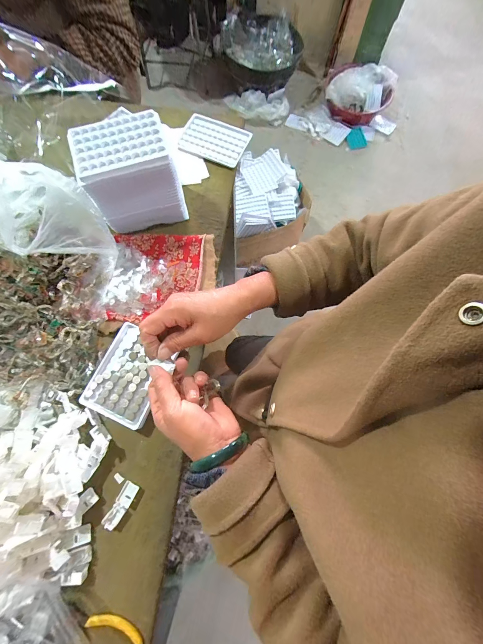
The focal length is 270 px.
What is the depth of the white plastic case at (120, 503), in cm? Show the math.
Edge pixels: (134, 483), (106, 530)
True span ≈ 7.2 cm
Span in the image = √((134 − 106)² + (530 − 483)²) = 55 px
Distance = focal length × true span / span in the image = 270 × 7.2 / 55 = 35.3 cm
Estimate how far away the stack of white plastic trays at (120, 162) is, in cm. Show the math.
Edge pixels: (120, 107), (154, 226)
True span ≈ 19.7 cm
Span in the image = √((154 − 120)² + (226 − 107)²) = 124 px
Distance = focal length × true span / span in the image = 270 × 19.7 / 124 = 42.9 cm
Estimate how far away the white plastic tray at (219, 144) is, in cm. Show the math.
Edge pixels: (182, 129), (244, 151)
True span ≈ 13.1 cm
Span in the image = √((244 − 182)² + (151 − 129)²) = 66 px
Distance = focal length × true span / span in the image = 270 × 13.1 / 66 = 53.6 cm
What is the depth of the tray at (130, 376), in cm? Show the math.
Edge pixels: (137, 325), (89, 409)
True span ≈ 14.2 cm
Span in the image = √((137 − 89)² + (409 − 325)²) = 97 px
Distance = focal length × true span / span in the image = 270 × 14.2 / 97 = 39.5 cm
